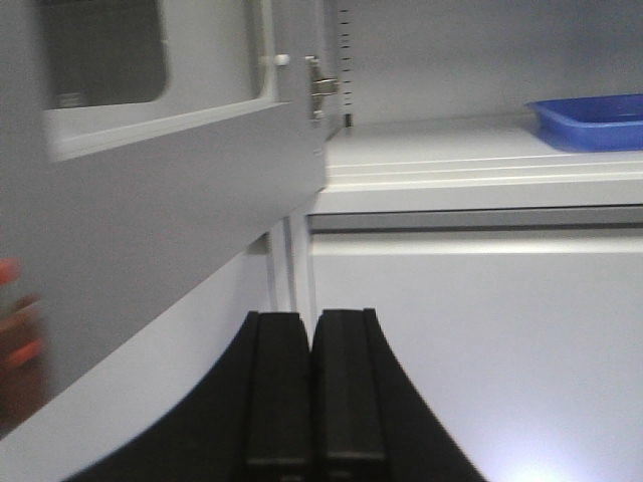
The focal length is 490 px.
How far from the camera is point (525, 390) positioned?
1.702ft

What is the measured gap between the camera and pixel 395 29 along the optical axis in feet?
2.811

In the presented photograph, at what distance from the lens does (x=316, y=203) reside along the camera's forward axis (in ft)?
1.678

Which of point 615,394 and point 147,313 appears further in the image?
point 615,394

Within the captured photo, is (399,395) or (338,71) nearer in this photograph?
(399,395)

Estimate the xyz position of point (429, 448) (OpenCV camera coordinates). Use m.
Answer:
(0.017, 0.032, 0.070)

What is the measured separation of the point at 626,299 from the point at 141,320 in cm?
45.0

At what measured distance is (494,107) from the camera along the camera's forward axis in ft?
2.847

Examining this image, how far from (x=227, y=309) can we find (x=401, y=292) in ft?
0.635

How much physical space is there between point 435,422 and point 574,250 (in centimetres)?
45.9

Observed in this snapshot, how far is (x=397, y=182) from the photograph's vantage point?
1.674ft

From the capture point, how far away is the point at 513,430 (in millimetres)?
536

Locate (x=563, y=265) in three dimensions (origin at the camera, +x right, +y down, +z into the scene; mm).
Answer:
(242, 45, 478)

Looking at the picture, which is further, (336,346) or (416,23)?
(416,23)

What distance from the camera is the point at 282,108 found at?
39.9 cm

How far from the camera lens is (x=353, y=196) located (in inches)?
19.78

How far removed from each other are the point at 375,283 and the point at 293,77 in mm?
226

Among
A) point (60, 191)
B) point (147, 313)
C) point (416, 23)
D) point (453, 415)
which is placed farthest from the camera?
point (416, 23)

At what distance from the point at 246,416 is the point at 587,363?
0.522 meters

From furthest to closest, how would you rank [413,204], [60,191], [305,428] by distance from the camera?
1. [413,204]
2. [60,191]
3. [305,428]

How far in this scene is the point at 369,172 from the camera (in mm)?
550

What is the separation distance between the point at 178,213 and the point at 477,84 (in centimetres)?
73.9

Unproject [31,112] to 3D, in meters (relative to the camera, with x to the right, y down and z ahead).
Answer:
(-0.096, -0.037, 0.173)
